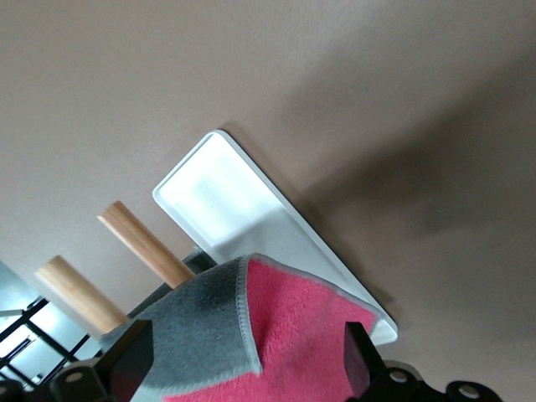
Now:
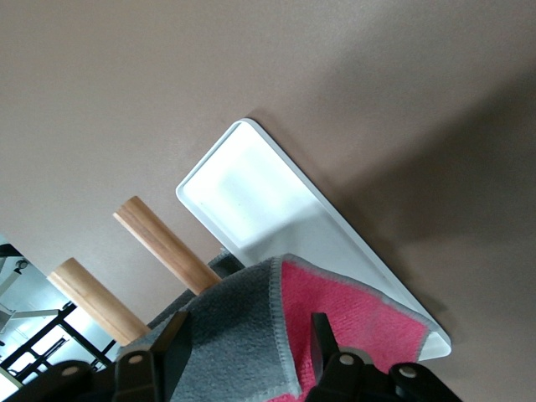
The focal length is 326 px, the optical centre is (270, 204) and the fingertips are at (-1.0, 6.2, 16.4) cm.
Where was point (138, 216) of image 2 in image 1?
[121, 218]
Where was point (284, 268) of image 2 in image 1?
[250, 265]
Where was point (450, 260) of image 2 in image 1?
[397, 256]
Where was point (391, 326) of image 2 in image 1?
[344, 314]
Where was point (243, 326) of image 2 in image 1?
[212, 317]
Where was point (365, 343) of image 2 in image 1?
[320, 329]
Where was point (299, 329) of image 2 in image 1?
[262, 317]
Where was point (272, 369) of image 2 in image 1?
[237, 352]
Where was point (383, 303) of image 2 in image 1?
[337, 295]
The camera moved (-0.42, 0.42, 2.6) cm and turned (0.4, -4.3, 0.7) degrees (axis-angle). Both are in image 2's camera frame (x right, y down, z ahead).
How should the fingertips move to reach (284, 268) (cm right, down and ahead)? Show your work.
Match in image 1: (250, 265)
Lens distortion: small, but the point shifts too little to triangulate reliably
Depth by eye ≈ 16.5 cm
Right of the camera = (x - centre x) · depth / focal length = (284 - 270) · 16.5 / 326 = 0.7 cm
Down from the camera = (y - centre y) · depth / focal length = (268 - 204) · 16.5 / 326 = 3.2 cm
From the fingertips = (right, down, depth) - fingertips = (0.7, 3.2, 16.5) - (-1.0, 6.2, 16.4) = (1.7, -3.0, 0.1) cm
Between the fingers? no
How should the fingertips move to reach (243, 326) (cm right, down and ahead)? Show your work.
Match in image 1: (212, 317)
Lens distortion: small
With the camera's turn undone = (212, 317) rotated by (-0.4, 4.3, -0.7) degrees = (238, 319)
Disparity in y = 319 - 326 = -7 px, too small to triangulate
Depth by eye ≈ 14.4 cm
Right of the camera = (x - centre x) · depth / focal length = (243 - 270) · 14.4 / 326 = -1.2 cm
Down from the camera = (y - centre y) · depth / focal length = (326 - 204) · 14.4 / 326 = 5.4 cm
From the fingertips = (right, down, depth) - fingertips = (-1.2, 5.4, 14.4) - (-1.0, 6.2, 16.4) = (-0.2, -0.8, -2.0) cm
Between the fingers? yes
